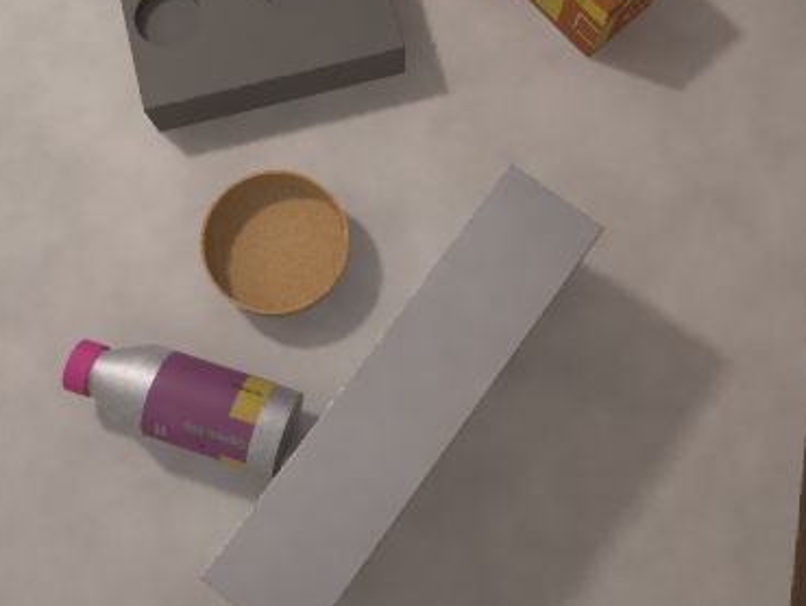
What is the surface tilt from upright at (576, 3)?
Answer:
1 degree
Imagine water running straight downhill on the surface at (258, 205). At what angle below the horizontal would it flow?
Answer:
0 degrees
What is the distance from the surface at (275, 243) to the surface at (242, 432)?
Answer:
12.2 centimeters
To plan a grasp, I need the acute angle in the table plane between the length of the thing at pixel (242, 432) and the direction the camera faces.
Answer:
74 degrees
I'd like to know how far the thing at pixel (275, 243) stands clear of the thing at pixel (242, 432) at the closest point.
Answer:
3.4 centimeters
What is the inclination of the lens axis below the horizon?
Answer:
80 degrees
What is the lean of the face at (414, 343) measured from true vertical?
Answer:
90 degrees
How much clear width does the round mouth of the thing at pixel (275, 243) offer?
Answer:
8.3 centimeters
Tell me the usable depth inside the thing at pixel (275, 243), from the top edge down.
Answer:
1.9 centimeters
